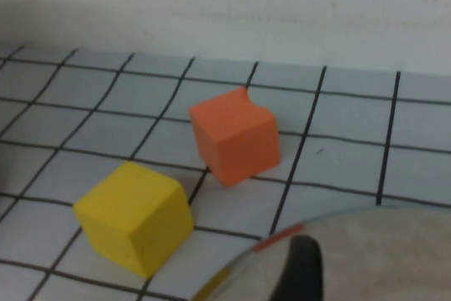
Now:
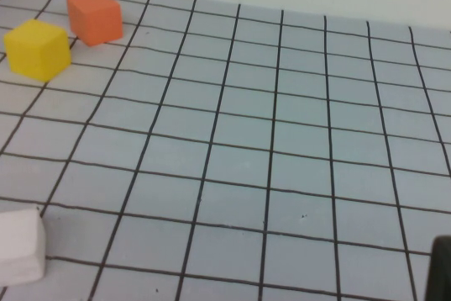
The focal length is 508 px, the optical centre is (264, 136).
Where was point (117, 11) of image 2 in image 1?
[269, 128]
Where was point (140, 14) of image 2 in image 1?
[308, 114]
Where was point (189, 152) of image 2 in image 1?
out of view
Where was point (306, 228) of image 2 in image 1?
out of view
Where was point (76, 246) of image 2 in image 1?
out of view
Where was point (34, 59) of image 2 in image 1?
[125, 246]
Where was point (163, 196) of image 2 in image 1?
out of view
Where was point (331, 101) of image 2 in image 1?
out of view
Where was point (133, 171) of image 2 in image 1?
out of view
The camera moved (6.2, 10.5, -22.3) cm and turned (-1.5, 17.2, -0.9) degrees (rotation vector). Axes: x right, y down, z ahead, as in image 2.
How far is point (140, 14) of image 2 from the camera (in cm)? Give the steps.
Match in image 1: (308, 114)
Lens distortion: small
With the camera's turn undone = (308, 114) rotated by (1.5, -17.2, 0.9) degrees = (154, 99)
Disparity in y = 99 - 14 = 85 px
Pixels from centre = 99 - 136 = -37 px
Depth = (focal length * move down - pixels from centre * move ahead) / disparity = (508 * 10.5 - (-37) * (-22.3)) / 85 = (5334 - 825.1) / 85 = 4508.9 / 85 = 53.0 cm
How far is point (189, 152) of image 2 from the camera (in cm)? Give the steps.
Match in image 1: out of view, so can't triangulate
Depth ≈ 39.7 cm
